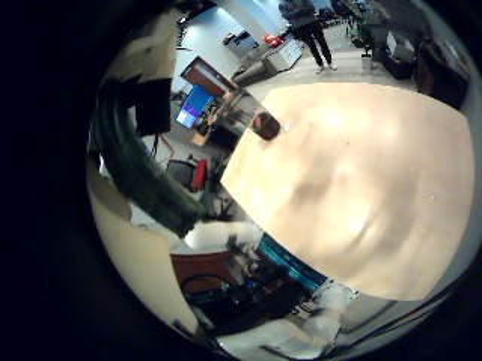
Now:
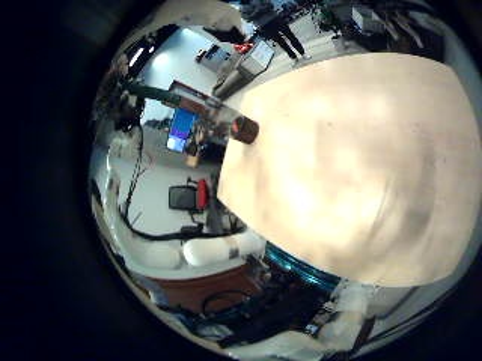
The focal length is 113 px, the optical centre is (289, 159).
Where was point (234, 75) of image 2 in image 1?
[258, 66]
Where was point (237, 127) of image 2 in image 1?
[260, 122]
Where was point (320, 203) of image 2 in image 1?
[324, 209]
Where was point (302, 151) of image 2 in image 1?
[318, 160]
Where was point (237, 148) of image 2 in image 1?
[254, 141]
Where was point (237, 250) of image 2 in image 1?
[234, 238]
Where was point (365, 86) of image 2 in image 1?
[385, 118]
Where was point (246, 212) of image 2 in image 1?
[249, 204]
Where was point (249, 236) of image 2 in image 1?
[247, 226]
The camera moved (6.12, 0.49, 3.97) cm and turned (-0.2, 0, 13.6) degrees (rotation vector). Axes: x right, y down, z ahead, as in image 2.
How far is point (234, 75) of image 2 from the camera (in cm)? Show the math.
In image 1: (258, 66)
Lens distortion: too large to triangulate
Depth ≈ 224.4 cm
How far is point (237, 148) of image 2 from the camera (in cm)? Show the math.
In image 1: (254, 141)
Lens distortion: small
Without the rotation = (254, 141) rotated by (0.2, 0, -13.6) degrees = (251, 149)
Shift in x = 251 - 237 = 14 px
Pixels from centre = 251 - 289 = -38 px
Depth = (focal length * move right - pixels from centre * move ahead) / shift = (113 * 6.12 - (-38) * 3.97) / 14 = (691.56 - (-150.86)) / 14 = 842.42 / 14 = 60.2 cm
